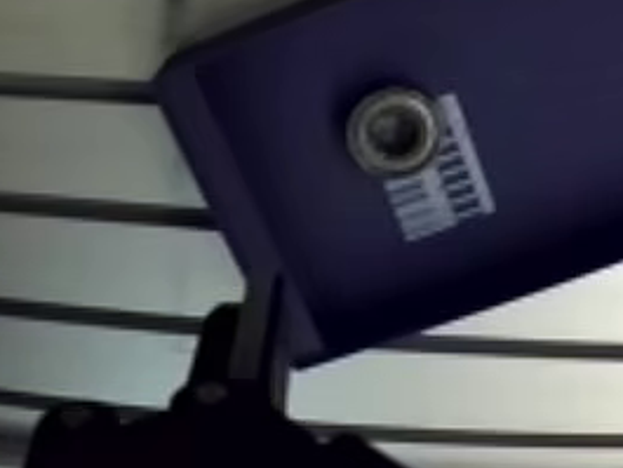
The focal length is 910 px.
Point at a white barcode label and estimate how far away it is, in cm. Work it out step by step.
Location: (440, 198)
Edge pixels: (383, 185), (473, 152)
Size in pixels = √((473 − 383)² + (185 − 152)²) = 96 px
Real size ≈ 3.6 cm
Distance from the camera = focal length × real size ÷ size in pixels = 910 × 3.6 ÷ 96 = 34.1 cm
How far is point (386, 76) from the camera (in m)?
0.32
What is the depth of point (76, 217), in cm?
35.0
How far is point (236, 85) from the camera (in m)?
0.32
